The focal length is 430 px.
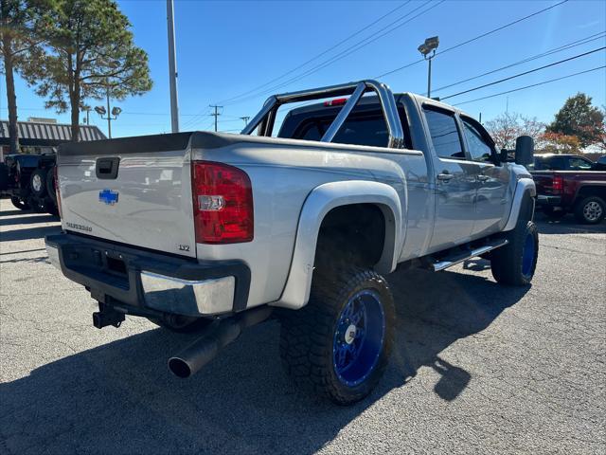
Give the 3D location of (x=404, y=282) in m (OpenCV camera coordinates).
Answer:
(1.31, 0.70, 5.50)

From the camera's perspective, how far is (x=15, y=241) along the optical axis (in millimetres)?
8492

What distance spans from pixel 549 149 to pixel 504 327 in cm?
4203

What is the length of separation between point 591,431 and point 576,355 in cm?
111

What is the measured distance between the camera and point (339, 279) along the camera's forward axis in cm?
257

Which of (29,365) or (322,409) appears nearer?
(322,409)

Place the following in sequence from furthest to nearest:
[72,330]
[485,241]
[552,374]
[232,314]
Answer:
[485,241]
[72,330]
[552,374]
[232,314]

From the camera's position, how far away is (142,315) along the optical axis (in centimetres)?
251

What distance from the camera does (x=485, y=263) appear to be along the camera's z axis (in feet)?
22.2

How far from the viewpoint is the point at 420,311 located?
4.45m

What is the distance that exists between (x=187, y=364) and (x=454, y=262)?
2.66m

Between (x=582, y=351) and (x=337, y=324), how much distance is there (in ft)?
7.70

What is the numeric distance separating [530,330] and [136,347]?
11.5ft

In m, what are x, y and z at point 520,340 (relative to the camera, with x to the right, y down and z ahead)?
(1.89, 0.98, 3.71)

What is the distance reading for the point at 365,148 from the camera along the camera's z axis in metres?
2.75

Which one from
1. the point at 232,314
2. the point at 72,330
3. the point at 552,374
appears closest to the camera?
the point at 232,314

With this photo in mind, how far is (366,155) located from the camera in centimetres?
276

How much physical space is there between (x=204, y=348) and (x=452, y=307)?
327 centimetres

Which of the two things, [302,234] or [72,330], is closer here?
[302,234]

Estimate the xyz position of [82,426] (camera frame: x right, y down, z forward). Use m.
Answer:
(-1.25, 1.13, 2.43)

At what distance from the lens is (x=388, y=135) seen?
137 inches

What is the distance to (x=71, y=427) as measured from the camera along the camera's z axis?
2.42 meters

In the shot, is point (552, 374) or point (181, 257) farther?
point (552, 374)
